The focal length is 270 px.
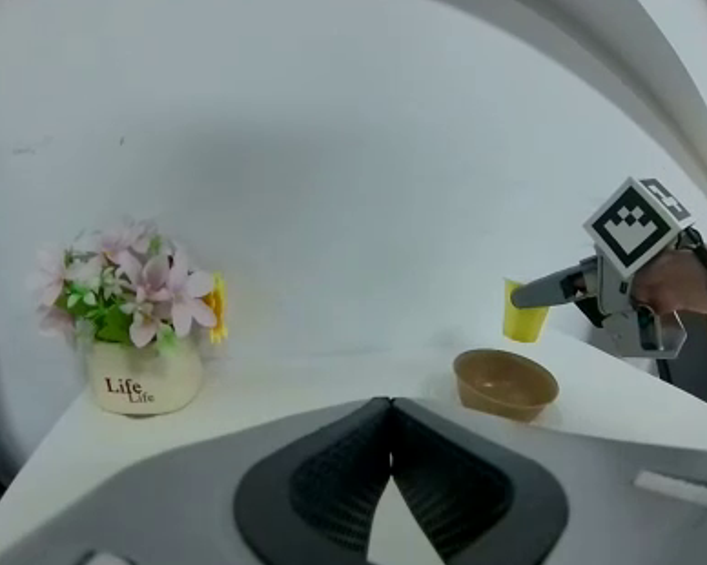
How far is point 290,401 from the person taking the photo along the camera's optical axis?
11.67 inches

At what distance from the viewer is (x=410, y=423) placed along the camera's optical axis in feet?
0.297

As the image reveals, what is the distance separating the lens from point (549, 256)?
45.4 centimetres

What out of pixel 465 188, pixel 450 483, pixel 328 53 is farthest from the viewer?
pixel 465 188

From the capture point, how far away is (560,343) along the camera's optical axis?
43.1cm

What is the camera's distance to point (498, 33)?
0.316 m

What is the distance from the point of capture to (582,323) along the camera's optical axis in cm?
55.1

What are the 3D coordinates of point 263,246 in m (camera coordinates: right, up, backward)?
(-0.112, 0.043, -0.336)

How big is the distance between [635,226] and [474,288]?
0.279 m

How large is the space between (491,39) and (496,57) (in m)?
0.034

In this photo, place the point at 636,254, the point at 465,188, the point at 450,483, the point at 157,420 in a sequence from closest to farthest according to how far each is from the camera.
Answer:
the point at 450,483 → the point at 636,254 → the point at 157,420 → the point at 465,188

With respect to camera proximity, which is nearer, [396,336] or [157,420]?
[157,420]

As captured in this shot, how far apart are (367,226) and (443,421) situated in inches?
11.87

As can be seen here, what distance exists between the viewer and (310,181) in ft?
1.077

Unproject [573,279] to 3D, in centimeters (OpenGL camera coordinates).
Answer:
(21.7, 0.0, -22.3)

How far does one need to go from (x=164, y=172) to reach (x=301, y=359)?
0.297 meters

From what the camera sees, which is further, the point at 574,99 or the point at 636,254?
the point at 574,99

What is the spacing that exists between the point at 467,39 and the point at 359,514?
0.541 meters

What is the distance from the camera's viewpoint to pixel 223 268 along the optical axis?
0.332 meters

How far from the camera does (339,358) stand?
391mm

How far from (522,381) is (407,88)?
1.333 feet

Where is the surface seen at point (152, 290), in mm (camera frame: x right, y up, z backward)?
(-170, -8, -210)

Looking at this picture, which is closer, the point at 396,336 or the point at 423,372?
the point at 423,372
